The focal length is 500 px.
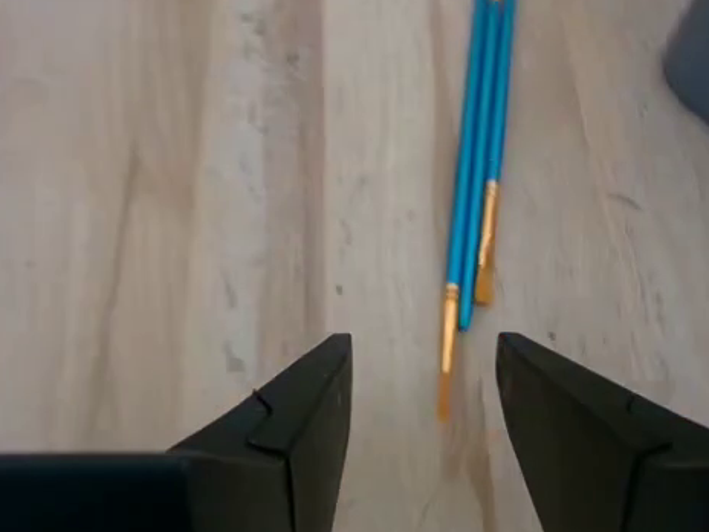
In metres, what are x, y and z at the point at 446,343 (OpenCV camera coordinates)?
(0.029, 0.024, 0.153)

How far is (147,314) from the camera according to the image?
6.53 inches

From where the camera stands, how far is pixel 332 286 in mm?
163

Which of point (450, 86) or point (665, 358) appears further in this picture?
point (450, 86)

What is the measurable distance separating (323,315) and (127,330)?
0.065 meters

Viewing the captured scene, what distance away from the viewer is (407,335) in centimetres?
15.6

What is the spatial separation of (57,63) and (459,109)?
0.160 m

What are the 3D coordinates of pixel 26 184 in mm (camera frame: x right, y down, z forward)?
(-120, -30, 185)

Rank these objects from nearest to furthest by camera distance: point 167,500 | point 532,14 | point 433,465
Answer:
point 167,500
point 433,465
point 532,14

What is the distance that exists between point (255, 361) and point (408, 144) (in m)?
0.092

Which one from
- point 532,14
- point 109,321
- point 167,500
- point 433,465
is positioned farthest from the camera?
point 532,14

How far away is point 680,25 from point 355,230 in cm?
13.1

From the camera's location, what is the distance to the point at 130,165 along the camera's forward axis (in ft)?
0.602

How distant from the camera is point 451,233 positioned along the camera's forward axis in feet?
0.534

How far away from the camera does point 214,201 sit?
0.176 meters

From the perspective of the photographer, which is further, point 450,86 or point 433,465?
point 450,86

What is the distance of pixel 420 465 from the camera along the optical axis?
14.5cm

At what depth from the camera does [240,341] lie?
0.526ft

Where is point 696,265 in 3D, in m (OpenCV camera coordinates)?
(0.112, 0.000, 0.156)

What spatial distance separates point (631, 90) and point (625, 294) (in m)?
0.078

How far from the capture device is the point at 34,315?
169mm

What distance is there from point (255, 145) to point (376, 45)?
0.062 metres

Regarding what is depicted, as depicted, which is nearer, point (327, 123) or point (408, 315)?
point (408, 315)
